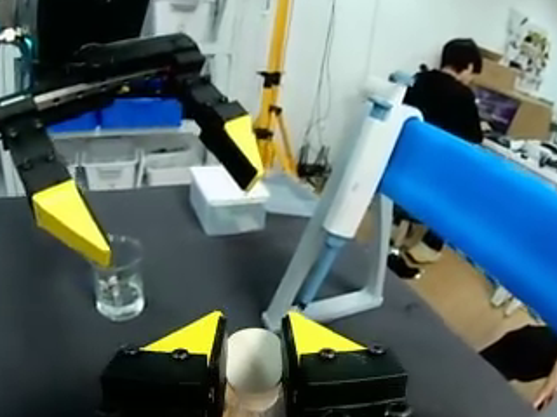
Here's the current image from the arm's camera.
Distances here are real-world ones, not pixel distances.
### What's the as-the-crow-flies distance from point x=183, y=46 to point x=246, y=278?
I'd say 350 millimetres.

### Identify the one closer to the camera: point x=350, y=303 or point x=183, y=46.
That's point x=183, y=46.

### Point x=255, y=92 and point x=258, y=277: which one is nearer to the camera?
Point x=258, y=277 is in front.

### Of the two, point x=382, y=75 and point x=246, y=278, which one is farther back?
Point x=382, y=75 is more distant.

